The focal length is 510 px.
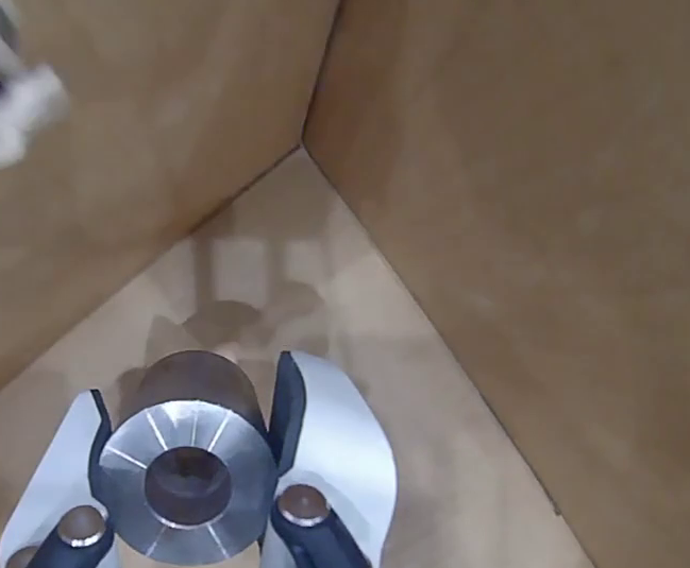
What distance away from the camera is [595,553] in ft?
0.664

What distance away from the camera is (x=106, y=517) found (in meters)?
0.077

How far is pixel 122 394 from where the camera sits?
0.624 feet

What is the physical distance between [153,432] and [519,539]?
173 mm

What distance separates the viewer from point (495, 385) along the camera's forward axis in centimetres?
18.9

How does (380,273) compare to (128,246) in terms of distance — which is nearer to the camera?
(128,246)

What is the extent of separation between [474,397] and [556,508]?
5.4cm

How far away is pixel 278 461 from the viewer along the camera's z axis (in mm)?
101

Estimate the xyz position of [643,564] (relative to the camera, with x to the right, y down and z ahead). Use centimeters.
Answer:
(9.1, 8.5, 16.6)

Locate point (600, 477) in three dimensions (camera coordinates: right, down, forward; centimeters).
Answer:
(7.2, 5.6, 15.9)

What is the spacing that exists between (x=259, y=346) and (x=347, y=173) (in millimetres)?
70

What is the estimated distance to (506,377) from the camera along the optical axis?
17.6 cm

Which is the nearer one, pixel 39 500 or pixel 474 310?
pixel 39 500

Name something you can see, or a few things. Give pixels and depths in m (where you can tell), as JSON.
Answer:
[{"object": "brown cardboard box", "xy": [553, 236]}, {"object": "smooth silver metal cylinder", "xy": [137, 463], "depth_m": 0.094}]

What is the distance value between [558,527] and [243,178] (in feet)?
0.590

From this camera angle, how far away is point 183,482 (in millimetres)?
99

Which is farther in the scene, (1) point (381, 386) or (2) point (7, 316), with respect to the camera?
(1) point (381, 386)

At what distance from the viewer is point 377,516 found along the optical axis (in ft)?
0.293
